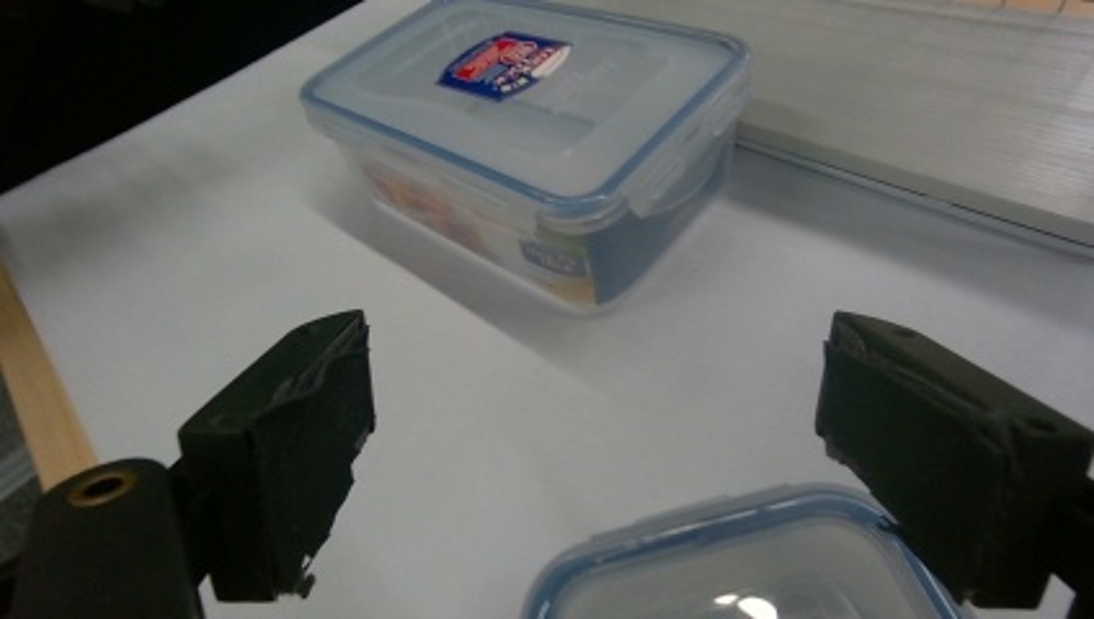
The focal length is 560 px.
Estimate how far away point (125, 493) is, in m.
0.060
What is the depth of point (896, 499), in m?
0.077
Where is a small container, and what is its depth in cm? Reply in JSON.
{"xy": [530, 119], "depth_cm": 22.6}
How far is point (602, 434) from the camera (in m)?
0.210
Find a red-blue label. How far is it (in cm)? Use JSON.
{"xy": [514, 58], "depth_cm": 25.6}
